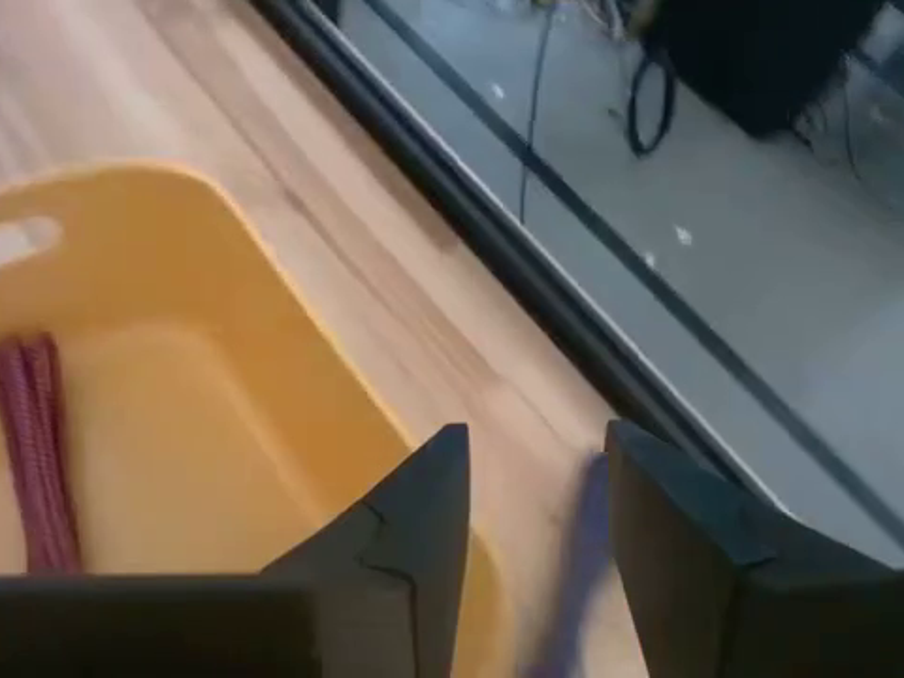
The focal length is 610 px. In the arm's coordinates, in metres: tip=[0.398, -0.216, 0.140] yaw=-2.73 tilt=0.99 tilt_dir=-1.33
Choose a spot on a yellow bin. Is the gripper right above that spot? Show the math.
Yellow bin: pixel (168, 377)
Going straight down, the gripper lands at: (409, 612)
Offset right in the picture: about -0.105 m
Offset up in the picture: about 0.081 m
Picture right, in the arm's axes = (cos(yaw), sin(yaw)) = (cos(-2.73), sin(-2.73)) = (-0.916, -0.400)
Picture up, in the arm's axes = (-sin(yaw), cos(yaw)) = (0.400, -0.916)
Move = offset right * picture right + offset up * picture up = -0.105 * (-0.916, -0.400) + 0.081 * (0.400, -0.916) = (0.129, -0.032) m
Goal = tip + move = (0.398, -0.216) + (0.129, -0.032) = (0.527, -0.248) m
Distance to move = sqrt(0.129^2 + (-0.032)^2) = 0.133 m
Lined up (within 0.02 m)? 0.133 >= 0.02, so no
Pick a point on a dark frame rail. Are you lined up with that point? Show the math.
Dark frame rail: pixel (507, 245)
Going straight down, the gripper lands at: (409, 612)
Offset right in the picture: about 0.037 m
Offset up in the picture: about 0.182 m
Picture right, in the arm's axes = (cos(yaw), sin(yaw)) = (cos(-2.73), sin(-2.73)) = (-0.916, -0.400)
Picture up, in the arm's axes = (-sin(yaw), cos(yaw)) = (0.400, -0.916)
Move = offset right * picture right + offset up * picture up = 0.037 * (-0.916, -0.400) + 0.182 * (0.400, -0.916) = (0.039, -0.182) m
Goal = tip + move = (0.398, -0.216) + (0.039, -0.182) = (0.437, -0.398) m
Distance to move = sqrt(0.039^2 + (-0.182)^2) = 0.186 m
Lined up (within 0.02 m)? 0.186 >= 0.02, so no
